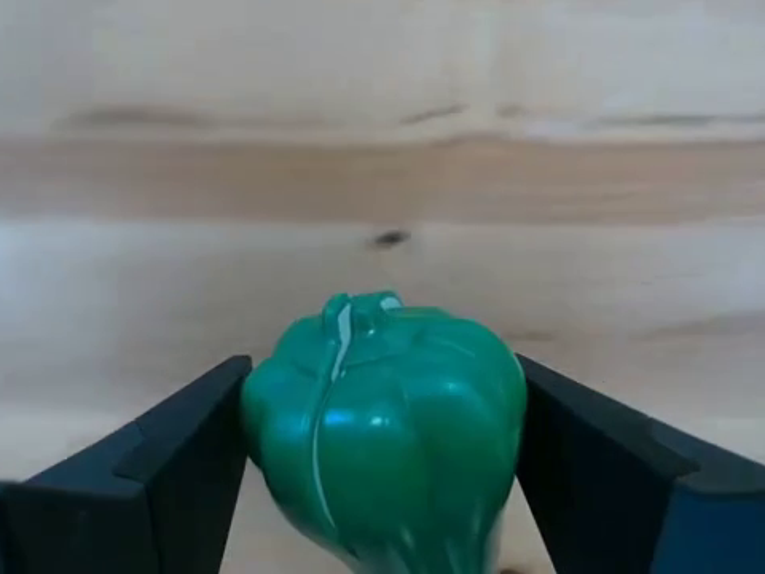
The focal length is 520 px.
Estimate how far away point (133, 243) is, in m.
0.111
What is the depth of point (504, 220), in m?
0.109
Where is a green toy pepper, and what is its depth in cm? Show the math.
Position in the image: (383, 399)
Edge pixels: (243, 406), (515, 460)
Size in the image = sqrt((515 - 243)^2 + (460 - 406)^2) = 277 px
True size ≈ 4.4 cm
Distance = focal length * true size / size in the image = 520 * 4.4 / 277 = 8.3 cm
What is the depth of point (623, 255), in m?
0.110
